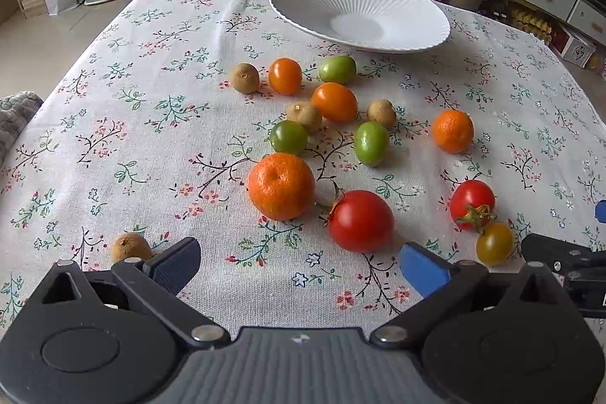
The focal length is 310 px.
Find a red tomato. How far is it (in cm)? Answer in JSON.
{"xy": [361, 221], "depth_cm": 17.2}
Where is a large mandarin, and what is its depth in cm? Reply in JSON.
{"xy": [282, 186], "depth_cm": 17.8}
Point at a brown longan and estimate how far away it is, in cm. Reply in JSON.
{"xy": [131, 247], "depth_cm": 15.8}
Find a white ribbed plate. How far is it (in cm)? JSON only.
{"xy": [360, 9], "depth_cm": 35.8}
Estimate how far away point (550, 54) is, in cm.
40.8
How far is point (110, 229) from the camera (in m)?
0.184
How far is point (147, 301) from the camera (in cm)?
7.0
